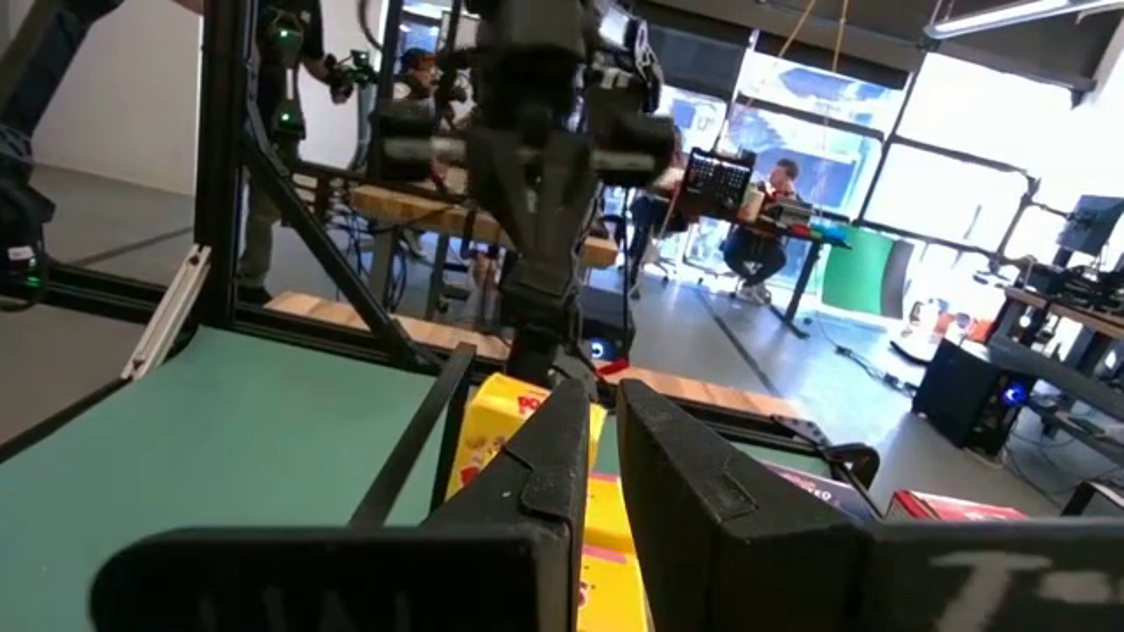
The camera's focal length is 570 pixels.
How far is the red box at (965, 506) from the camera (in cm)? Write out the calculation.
Real size ≈ 6.6 cm
Endpoints: (891, 504), (1009, 508)
Apparent size = sqrt((1009 - 891)^2 + (508 - 504)^2) = 118 px
Distance = focal length * real size / apparent size = 570 * 6.6 / 118 = 31.9 cm
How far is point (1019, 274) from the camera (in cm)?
335.0
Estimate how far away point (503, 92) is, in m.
0.33
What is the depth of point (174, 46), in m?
3.16
